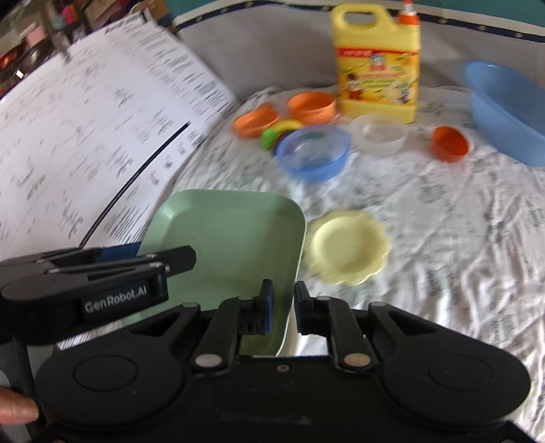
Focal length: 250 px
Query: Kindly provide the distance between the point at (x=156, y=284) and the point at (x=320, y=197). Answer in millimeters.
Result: 260 mm.
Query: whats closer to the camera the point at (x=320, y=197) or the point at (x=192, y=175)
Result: The point at (x=320, y=197).
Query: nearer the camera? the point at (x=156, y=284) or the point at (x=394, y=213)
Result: The point at (x=156, y=284).
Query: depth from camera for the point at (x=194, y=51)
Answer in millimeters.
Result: 588 mm.
